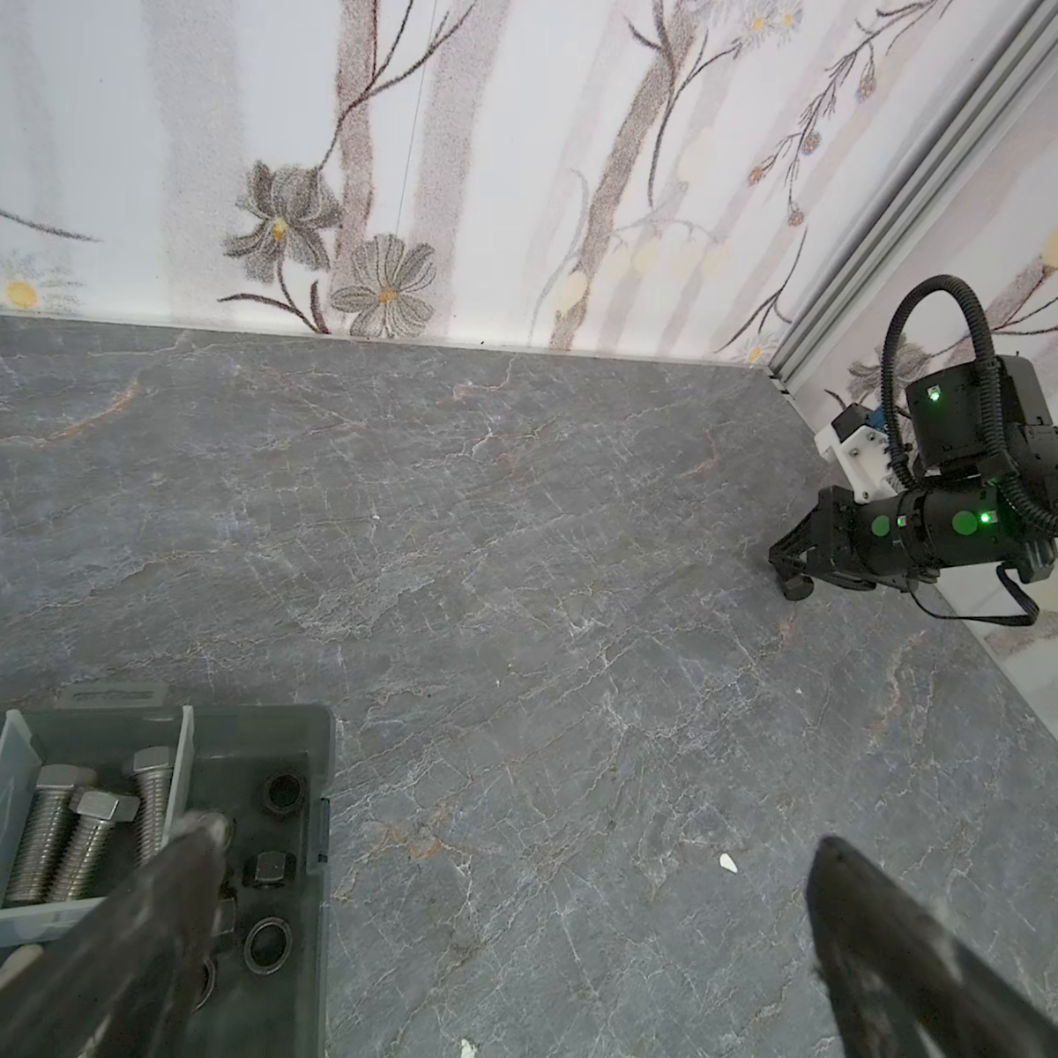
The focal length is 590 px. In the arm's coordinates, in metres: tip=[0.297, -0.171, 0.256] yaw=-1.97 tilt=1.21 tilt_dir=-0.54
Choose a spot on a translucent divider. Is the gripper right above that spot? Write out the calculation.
Translucent divider: pixel (185, 741)
Where the gripper would land: (333, 996)
Offset right in the picture ~ -0.080 m
Offset up in the picture ~ 0.082 m
Picture right, in the arm's axes = (cos(yaw), sin(yaw)) = (cos(-1.97), sin(-1.97)) = (-0.389, -0.921)
Picture up, in the arm's axes = (-sin(yaw), cos(yaw)) = (0.921, -0.389)
Move = offset right * picture right + offset up * picture up = -0.080 * (-0.389, -0.921) + 0.082 * (0.921, -0.389) = (0.107, 0.042) m
New position = tip + move = (0.297, -0.171) + (0.107, 0.042) = (0.404, -0.129) m
Distance to move = sqrt(0.107**2 + 0.042**2) = 0.115 m
Lined up (within 0.02 m)? 0.115 >= 0.02, so no
